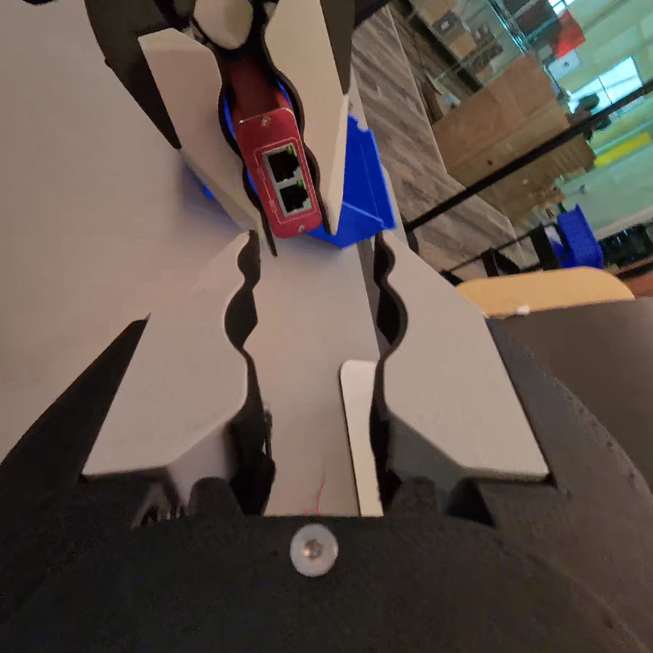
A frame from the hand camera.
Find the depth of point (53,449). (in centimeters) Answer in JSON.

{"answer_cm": 6.7}

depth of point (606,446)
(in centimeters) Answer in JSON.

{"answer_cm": 7.1}

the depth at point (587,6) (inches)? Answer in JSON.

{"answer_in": 177.3}

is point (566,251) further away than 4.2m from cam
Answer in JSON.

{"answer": false}

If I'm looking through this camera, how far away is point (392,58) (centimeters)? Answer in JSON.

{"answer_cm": 350.9}

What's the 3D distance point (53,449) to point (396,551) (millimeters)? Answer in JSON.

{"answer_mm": 55}

